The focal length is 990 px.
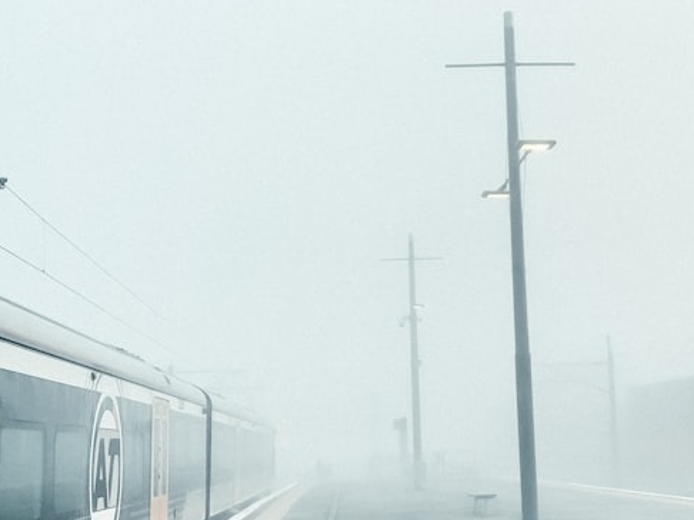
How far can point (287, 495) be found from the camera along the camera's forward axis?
4079 cm

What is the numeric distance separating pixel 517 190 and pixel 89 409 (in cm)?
1108

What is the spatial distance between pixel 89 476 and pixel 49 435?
164 centimetres

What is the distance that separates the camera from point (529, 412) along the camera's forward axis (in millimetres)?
18758

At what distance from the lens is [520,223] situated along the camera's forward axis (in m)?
19.3

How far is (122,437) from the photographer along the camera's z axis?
473 inches

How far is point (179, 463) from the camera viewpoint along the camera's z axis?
16.1 meters

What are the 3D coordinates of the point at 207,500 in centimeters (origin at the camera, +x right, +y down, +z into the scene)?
(-281, 487, 1966)

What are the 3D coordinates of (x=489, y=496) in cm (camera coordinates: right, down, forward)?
(352, 586, 2394)

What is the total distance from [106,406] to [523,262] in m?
10.5

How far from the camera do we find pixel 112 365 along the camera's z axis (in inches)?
459

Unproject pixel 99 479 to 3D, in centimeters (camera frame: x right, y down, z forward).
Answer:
(-273, 243, 1081)

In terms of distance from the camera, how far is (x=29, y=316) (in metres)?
9.00

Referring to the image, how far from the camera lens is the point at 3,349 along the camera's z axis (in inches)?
311

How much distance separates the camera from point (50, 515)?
8892 mm

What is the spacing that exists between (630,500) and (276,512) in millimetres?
11778
